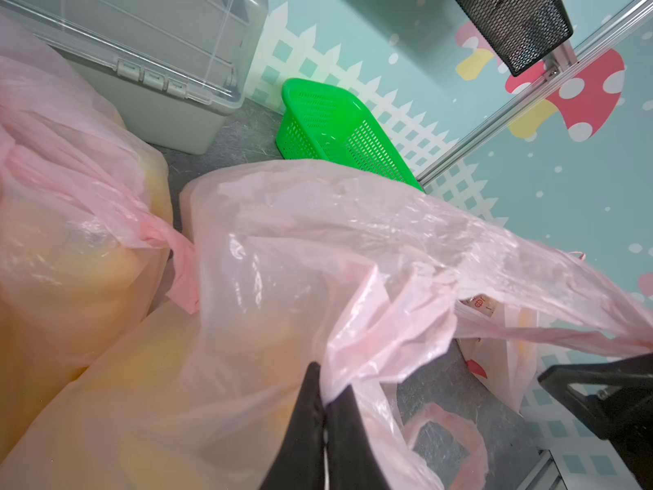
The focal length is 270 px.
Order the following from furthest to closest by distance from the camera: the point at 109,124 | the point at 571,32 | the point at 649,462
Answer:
the point at 571,32 > the point at 649,462 > the point at 109,124

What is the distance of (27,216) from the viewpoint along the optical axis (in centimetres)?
9.8

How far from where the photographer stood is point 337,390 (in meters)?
0.080

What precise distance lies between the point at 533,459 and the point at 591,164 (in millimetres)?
615

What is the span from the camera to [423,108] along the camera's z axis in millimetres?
710

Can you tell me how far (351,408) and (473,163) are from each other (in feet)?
3.051

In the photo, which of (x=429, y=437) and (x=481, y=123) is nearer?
(x=429, y=437)

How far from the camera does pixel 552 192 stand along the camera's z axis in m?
0.682

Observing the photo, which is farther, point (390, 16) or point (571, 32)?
point (390, 16)

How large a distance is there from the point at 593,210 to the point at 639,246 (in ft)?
0.337

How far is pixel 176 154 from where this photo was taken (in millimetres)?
365

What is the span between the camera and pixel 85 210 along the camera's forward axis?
11.0 centimetres

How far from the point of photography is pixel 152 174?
0.511ft

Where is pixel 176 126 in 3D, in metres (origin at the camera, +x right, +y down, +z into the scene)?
(-0.179, -0.132, 0.320)

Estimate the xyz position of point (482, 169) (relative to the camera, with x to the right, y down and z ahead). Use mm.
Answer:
(467, -214, 821)

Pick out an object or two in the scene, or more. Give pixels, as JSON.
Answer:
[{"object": "film", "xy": [321, 381]}]

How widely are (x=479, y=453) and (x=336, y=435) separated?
56.4 cm

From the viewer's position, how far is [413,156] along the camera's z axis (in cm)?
86.2
